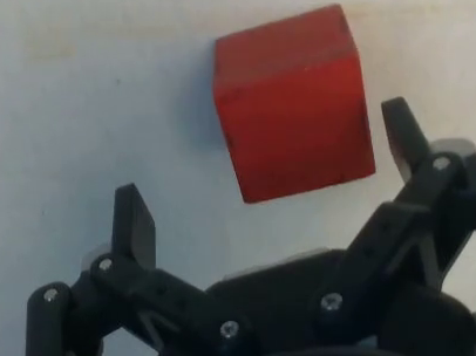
1. open gripper how much for the red cube? I need it in centimetres.
Around 5 cm, I'd say.
2. Let me know the depth of the red cube. I need it in centimetres.
Close to 24 cm.
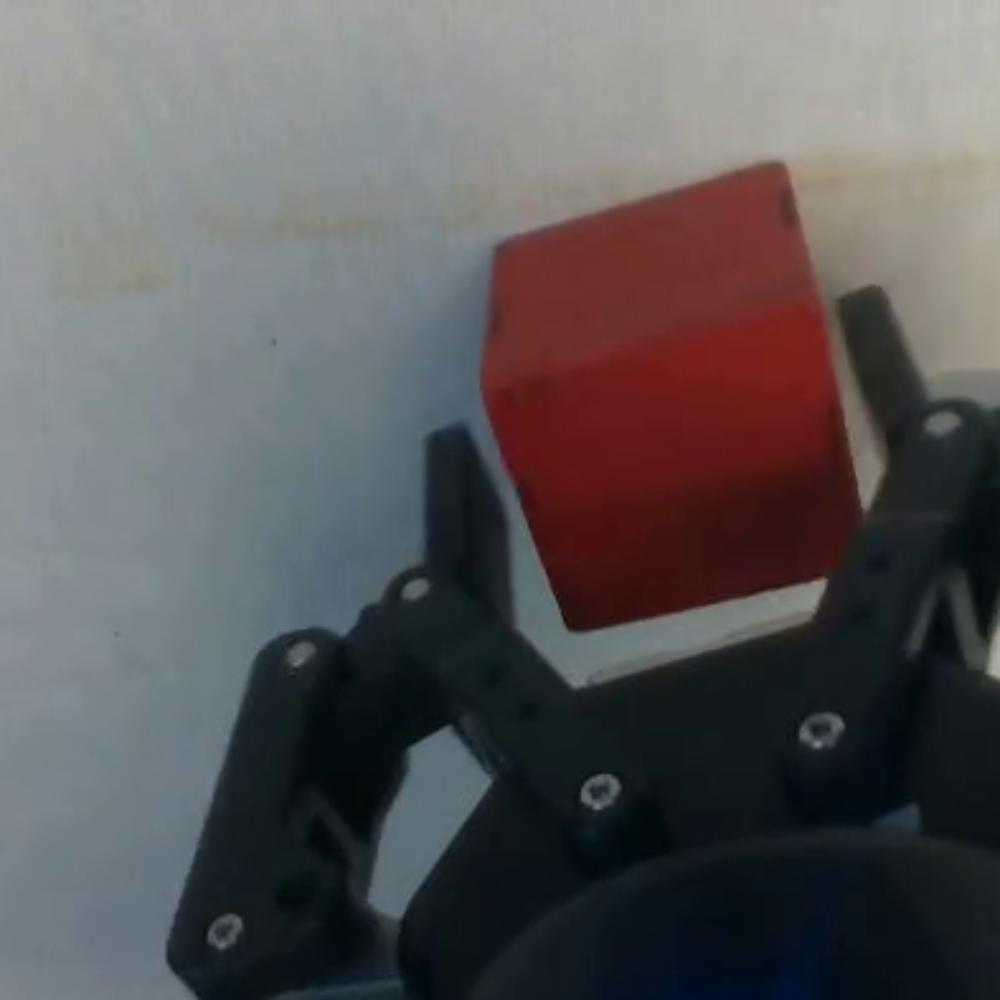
3. Let me know the depth of the red cube. I need it in centimetres.
Close to 22 cm.
